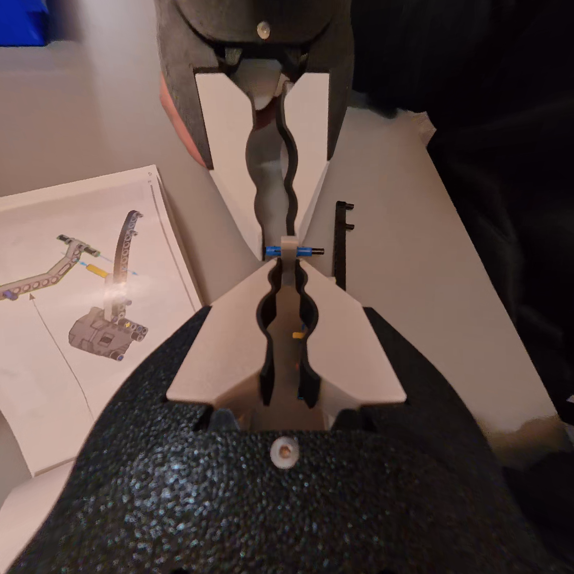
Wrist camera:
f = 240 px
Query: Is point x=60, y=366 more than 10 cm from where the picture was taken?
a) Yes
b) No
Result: a
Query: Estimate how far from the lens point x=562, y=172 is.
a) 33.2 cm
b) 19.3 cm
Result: b
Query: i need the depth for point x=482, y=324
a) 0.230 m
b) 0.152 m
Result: a
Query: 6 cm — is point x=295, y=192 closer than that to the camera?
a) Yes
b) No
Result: b
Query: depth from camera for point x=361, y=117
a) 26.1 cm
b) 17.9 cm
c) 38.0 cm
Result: a
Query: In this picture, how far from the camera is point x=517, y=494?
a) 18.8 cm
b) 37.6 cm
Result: a
